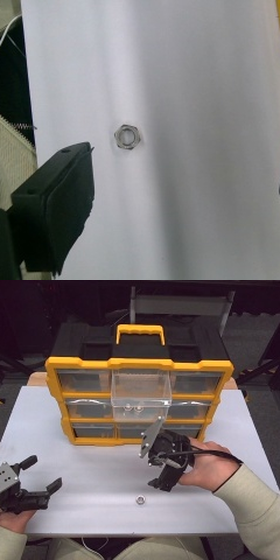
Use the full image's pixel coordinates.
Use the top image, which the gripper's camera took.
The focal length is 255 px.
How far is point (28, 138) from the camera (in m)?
0.257
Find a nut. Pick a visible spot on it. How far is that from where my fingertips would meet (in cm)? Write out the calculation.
Where the fingertips would meet: at (184, 154), depth: about 11.2 cm
Nut: at (128, 137), depth: about 23.4 cm
Forward = object depth - fingertip depth = 23.4 - 11.2 = 12.2 cm
Right of the fingertips: about -4.2 cm
Down from the fingertips: about -0.9 cm
Total distance = sqrt(forward^2 + right^2 + down^2) = sqrt(12.2^2 + (-4.2)^2 + (-0.9)^2) = 12.9 cm
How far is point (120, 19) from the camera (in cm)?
24.0
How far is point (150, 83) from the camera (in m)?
0.240
